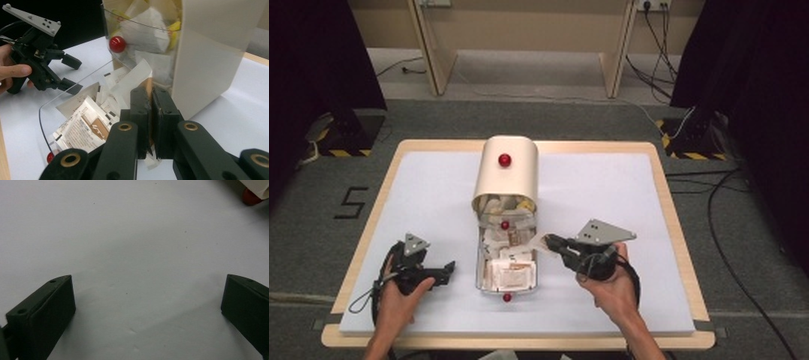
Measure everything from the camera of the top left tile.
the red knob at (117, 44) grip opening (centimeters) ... 1.6
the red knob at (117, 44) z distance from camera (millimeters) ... 165
